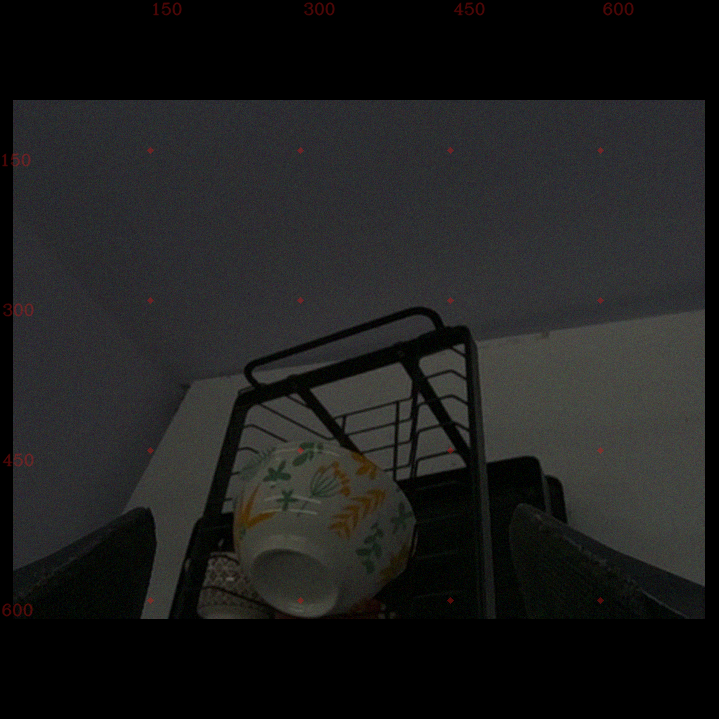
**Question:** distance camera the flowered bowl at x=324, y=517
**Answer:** 12.6 inches

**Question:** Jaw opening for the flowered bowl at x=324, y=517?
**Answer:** 3.9 inches

